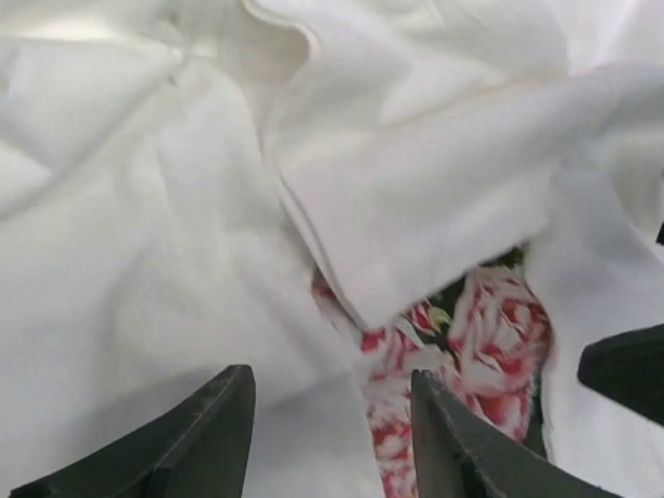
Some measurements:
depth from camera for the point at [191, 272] 174 mm.
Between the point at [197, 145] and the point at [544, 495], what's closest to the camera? The point at [544, 495].
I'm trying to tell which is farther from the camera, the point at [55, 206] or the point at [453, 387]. The point at [453, 387].
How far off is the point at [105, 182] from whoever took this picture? 166 mm.
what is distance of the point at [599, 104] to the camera 237 mm.
